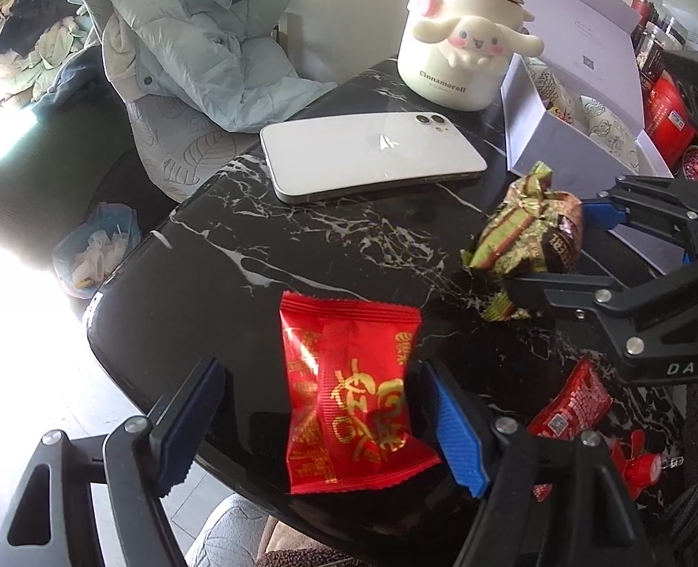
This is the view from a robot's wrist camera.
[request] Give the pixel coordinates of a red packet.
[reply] (353, 397)
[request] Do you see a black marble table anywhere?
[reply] yes
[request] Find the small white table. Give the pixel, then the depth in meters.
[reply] No small white table in view, so I can't say.
